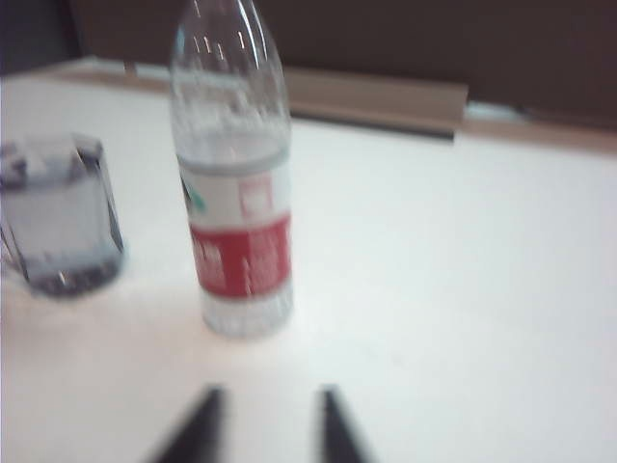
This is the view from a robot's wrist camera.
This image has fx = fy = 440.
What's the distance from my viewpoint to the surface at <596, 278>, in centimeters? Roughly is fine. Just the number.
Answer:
35
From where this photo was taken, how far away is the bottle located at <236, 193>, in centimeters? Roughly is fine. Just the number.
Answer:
23
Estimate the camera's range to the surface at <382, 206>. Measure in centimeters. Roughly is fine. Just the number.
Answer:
45
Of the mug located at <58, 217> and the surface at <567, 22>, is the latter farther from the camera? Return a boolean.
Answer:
true
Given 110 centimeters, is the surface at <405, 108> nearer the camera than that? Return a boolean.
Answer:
true
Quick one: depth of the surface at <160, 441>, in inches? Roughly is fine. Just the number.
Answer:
9
